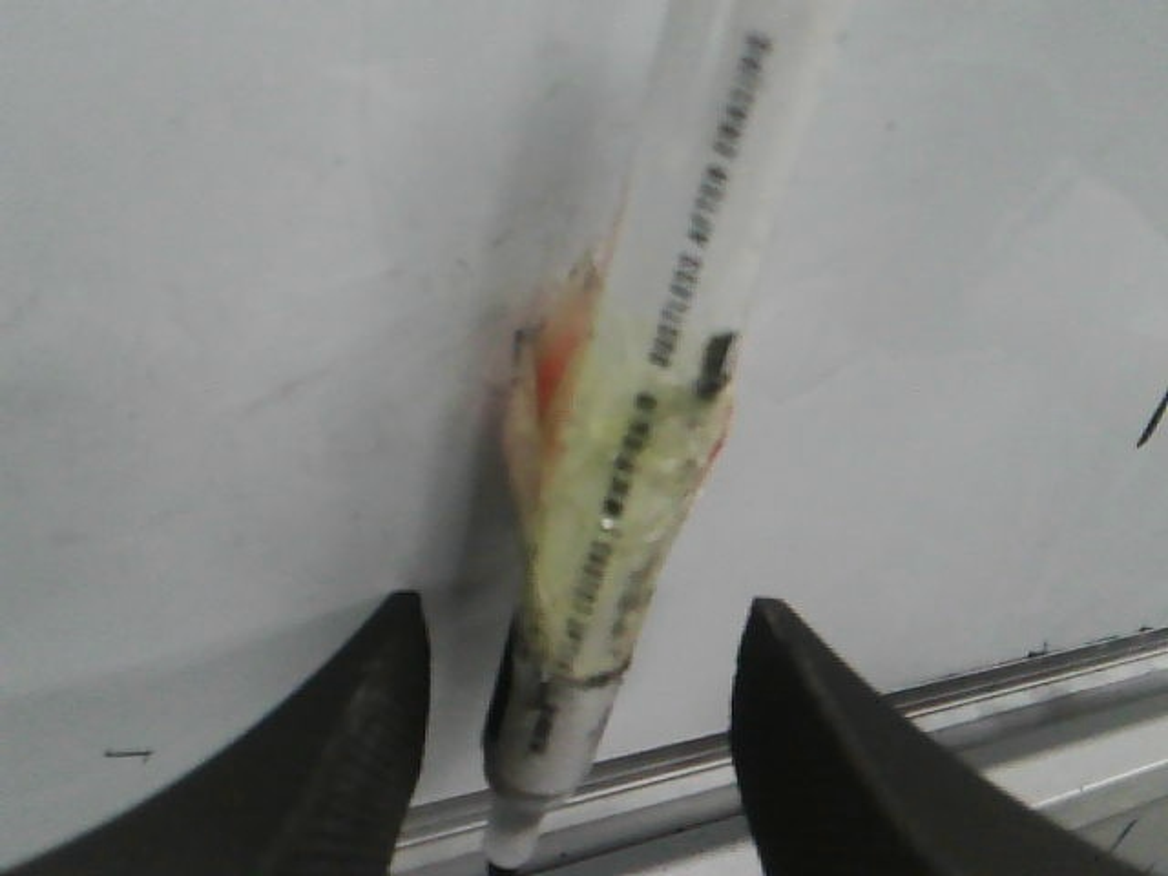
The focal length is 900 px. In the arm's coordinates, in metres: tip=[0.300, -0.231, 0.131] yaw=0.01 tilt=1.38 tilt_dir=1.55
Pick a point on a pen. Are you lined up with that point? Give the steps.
Pen: at (676, 365)
Spot straight below the gripper: (527, 872)
Gap right in the picture ~ 0.000 m
Gap up in the picture ~ -0.011 m (as if seen from straight overhead; perspective puts the point's pixel above the landing spot)
Picture right, in the arm's axes = (cos(yaw), sin(yaw)) = (cos(0.01), sin(0.01)) = (1.000, 0.010)
Picture up, in the arm's axes = (-sin(yaw), cos(yaw)) = (-0.010, 1.000)
Move = gap right * picture right + gap up * picture up = 0.000 * (1.000, 0.010) + (-0.011) * (-0.010, 1.000) = (0.000, -0.011) m
Target = tip + move = (0.300, -0.231) + (0.000, -0.011) = (0.300, -0.242) m
Distance to move = sqrt(0.000**2 + (-0.011)**2) = 0.011 m
Lined up (within 0.02 m)? 0.011 < 0.02, so yes
